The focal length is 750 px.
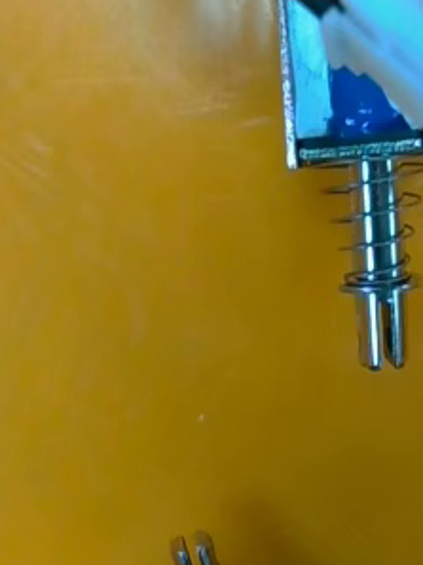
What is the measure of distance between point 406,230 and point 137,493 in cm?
5.0

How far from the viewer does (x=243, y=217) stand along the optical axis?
9.3 cm

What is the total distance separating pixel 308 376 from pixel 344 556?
0.026m

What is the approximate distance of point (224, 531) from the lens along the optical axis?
99 millimetres

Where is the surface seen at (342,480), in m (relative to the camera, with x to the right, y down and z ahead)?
(0.017, 0.026, 0.097)

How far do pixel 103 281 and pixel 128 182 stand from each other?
0.013 m

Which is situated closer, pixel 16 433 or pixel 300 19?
pixel 300 19

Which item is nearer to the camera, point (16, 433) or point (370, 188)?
point (370, 188)

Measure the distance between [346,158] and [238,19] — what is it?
0.025 metres

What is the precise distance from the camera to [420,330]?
0.093 metres

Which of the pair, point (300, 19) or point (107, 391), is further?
point (107, 391)

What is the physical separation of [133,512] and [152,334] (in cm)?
2.5

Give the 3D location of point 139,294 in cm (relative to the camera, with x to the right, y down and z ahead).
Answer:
(-0.9, 0.2, 9.5)

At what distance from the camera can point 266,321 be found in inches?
3.72

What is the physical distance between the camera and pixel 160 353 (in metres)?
0.096

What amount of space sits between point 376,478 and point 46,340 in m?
0.047

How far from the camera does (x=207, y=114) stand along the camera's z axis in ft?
0.300

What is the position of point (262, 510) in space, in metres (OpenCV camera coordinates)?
(0.007, 0.031, 0.098)

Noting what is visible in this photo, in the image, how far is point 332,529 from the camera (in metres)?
0.098

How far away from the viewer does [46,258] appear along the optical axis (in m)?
0.096

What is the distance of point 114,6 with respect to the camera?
9.1 centimetres
